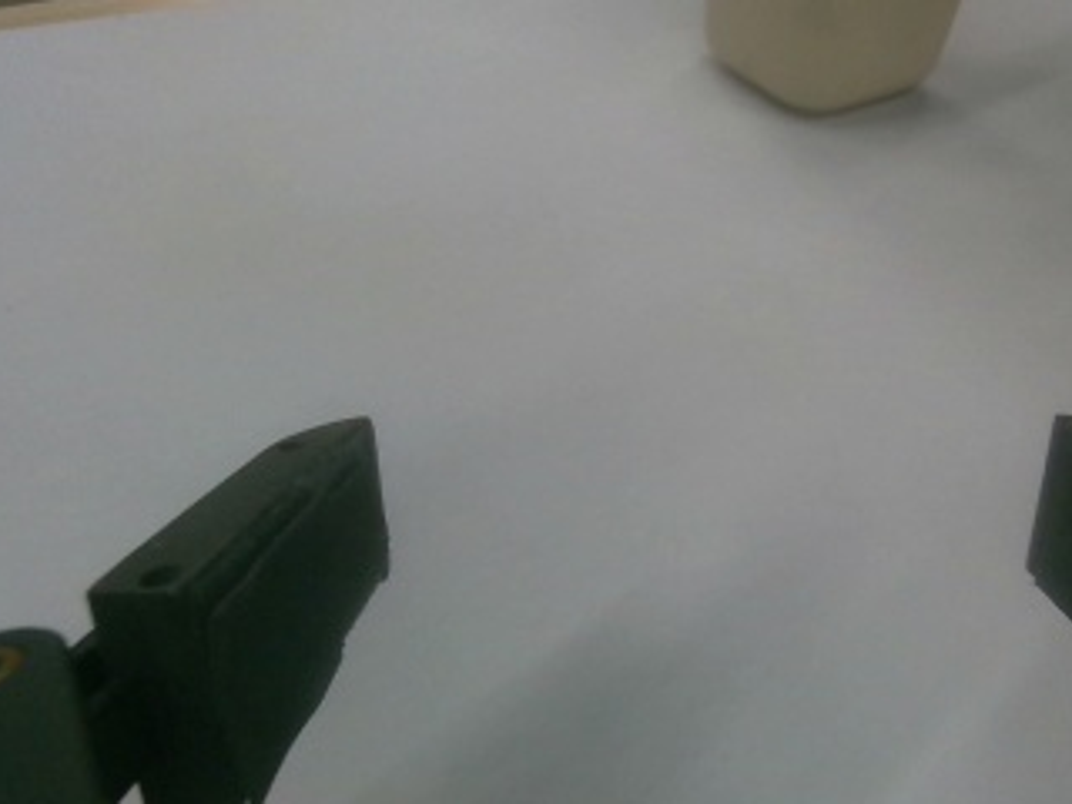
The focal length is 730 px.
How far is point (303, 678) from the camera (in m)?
0.072
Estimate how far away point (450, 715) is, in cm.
13.3
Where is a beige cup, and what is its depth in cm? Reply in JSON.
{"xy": [832, 55], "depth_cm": 26.4}
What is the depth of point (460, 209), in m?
0.238
